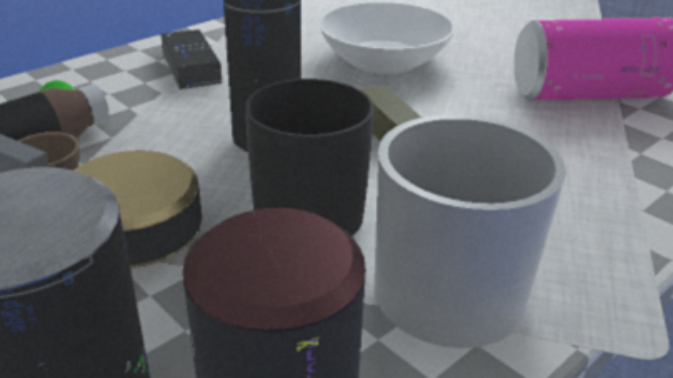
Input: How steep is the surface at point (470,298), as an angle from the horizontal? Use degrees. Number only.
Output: 88
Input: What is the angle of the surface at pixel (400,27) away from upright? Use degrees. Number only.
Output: 43
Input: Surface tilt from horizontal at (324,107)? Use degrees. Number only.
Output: 90
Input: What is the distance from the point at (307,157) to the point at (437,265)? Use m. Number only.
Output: 0.10
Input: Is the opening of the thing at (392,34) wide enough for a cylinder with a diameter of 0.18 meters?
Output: nope
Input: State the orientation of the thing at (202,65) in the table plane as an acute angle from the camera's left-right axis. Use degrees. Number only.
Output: 68
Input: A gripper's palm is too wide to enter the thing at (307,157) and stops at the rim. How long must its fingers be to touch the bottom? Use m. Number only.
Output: 0.07
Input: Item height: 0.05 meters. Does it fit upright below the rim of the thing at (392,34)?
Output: nope
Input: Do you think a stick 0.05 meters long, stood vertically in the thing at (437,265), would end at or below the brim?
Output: yep
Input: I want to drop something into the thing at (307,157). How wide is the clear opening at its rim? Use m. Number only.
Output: 0.07
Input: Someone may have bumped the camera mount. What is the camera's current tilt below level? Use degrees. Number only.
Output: 34
